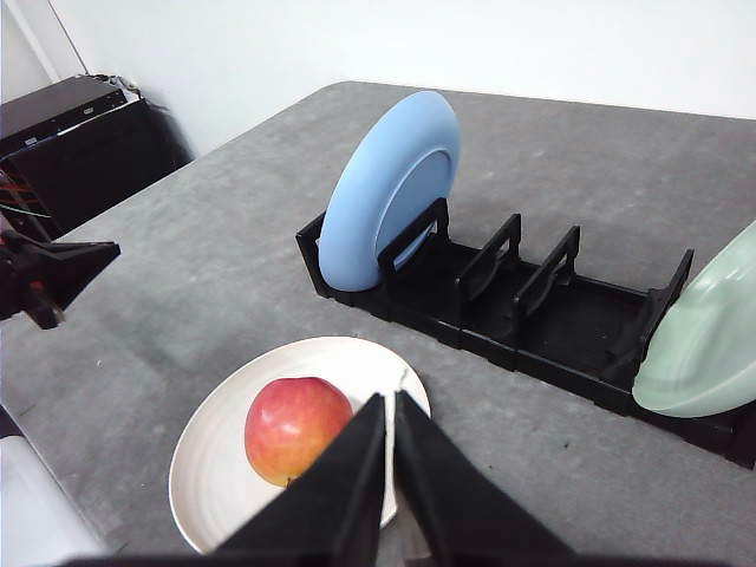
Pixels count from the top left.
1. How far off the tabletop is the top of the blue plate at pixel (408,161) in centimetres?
18.5 centimeters
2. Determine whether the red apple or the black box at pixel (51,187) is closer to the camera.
The red apple
